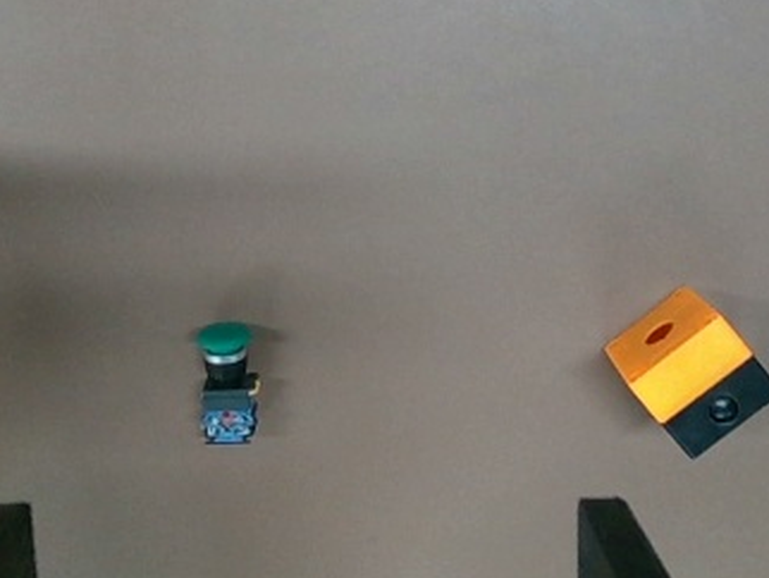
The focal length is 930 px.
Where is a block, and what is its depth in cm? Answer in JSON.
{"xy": [681, 357], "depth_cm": 57.1}
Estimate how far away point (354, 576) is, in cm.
68.2
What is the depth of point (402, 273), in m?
0.643
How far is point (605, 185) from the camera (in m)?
0.628
